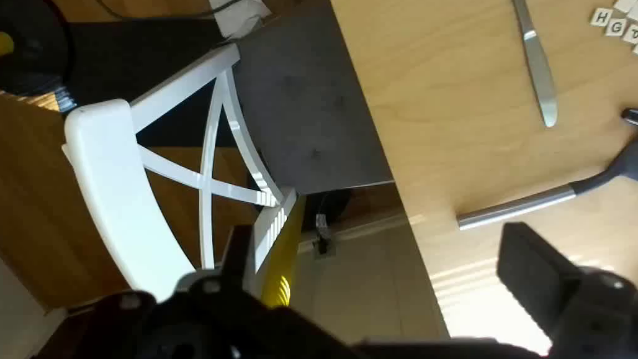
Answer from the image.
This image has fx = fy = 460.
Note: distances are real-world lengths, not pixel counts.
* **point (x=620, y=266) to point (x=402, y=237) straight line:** 2.7 feet
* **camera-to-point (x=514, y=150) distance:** 2.2 feet
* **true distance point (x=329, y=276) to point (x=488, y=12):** 3.4 feet
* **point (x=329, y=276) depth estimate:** 4.8 feet
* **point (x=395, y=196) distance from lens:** 5.3 feet
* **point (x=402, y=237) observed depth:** 5.1 feet
